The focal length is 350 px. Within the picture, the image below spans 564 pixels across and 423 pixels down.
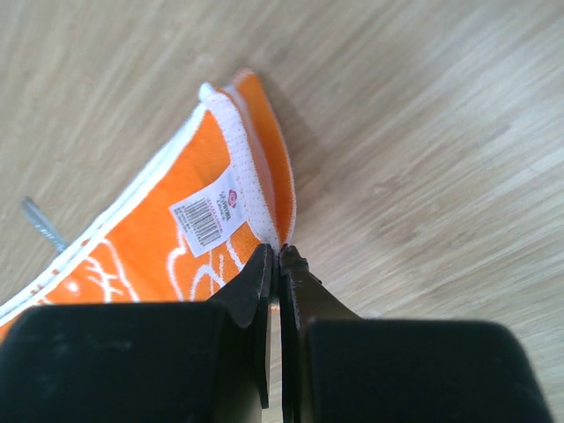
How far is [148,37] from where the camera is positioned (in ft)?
0.669

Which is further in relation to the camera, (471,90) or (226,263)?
(226,263)

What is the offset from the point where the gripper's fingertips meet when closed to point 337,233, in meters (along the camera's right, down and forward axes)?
(0.036, -0.004, 0.064)

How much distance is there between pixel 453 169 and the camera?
17.9 cm

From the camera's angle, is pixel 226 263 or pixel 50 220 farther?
pixel 50 220

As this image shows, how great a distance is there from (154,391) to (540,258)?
0.697 feet

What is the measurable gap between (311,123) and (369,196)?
5.3cm

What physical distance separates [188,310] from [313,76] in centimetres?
17.1

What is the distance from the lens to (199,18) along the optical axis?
0.190m

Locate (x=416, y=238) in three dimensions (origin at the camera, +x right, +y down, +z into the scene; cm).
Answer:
(7.7, 1.6, 19.9)

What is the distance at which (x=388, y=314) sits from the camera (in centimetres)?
22.4

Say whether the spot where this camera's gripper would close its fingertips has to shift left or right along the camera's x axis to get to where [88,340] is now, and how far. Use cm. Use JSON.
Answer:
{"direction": "left", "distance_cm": 1.6}

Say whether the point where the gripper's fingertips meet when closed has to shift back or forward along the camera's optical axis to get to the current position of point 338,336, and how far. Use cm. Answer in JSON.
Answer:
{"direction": "back", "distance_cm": 11.6}

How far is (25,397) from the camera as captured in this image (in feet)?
0.097

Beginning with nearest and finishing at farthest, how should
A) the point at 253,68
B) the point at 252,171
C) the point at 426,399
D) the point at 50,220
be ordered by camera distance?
the point at 426,399 → the point at 252,171 → the point at 253,68 → the point at 50,220

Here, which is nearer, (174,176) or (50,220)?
(174,176)

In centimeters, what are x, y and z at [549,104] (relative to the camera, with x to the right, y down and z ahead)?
(12.1, -4.9, 15.6)

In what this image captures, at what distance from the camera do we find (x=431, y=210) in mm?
190

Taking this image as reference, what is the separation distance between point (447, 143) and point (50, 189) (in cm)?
29.3

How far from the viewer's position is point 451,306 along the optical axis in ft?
0.682

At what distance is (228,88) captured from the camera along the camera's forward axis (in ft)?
0.642

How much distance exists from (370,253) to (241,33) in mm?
146

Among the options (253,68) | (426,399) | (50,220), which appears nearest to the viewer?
(426,399)

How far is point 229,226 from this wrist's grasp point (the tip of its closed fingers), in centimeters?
8.2

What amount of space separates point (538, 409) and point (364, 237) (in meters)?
0.182

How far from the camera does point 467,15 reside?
0.153 metres

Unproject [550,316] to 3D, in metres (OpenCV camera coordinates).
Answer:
(0.150, 0.059, 0.192)
